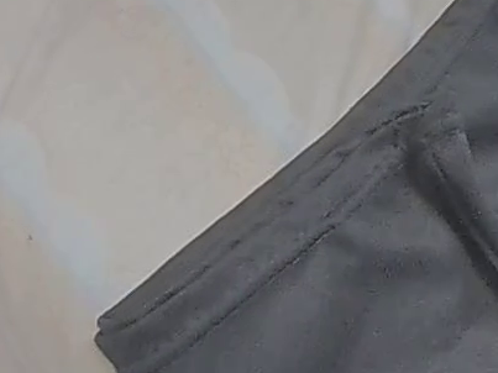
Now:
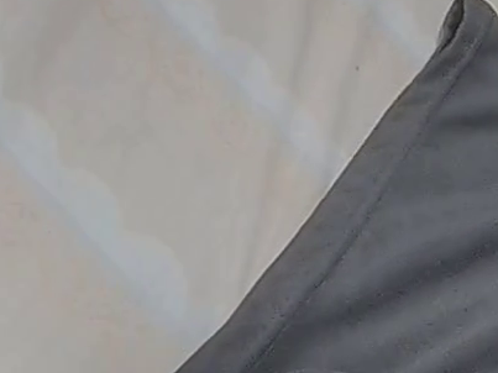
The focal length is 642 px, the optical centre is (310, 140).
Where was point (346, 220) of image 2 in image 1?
[425, 75]
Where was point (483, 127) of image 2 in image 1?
out of view
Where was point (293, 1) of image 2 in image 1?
out of view
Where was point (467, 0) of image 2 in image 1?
out of view
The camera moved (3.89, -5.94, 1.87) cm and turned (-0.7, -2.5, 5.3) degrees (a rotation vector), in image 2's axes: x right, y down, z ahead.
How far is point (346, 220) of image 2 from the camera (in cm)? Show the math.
Match in image 1: (425, 75)
Lens distortion: small
With the camera's turn undone = (425, 75) rotated by (0.7, 2.5, -5.3) degrees = (447, 55)
Shift in y = 55 - 220 = -165 px
Pixels from centre = 55 - 140 = -85 px
Depth = (focal length · move down - pixels from centre · move ahead) / shift = (642 · (-5.94) - (-85) · 1.87) / (-165) = (-3813.48 - (-158.95)) / (-165) = -3654.53 / (-165) = 22.1 cm
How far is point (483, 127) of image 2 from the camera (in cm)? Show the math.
Match in image 1: out of view, so can't triangulate
Depth by eye ≈ 25.4 cm
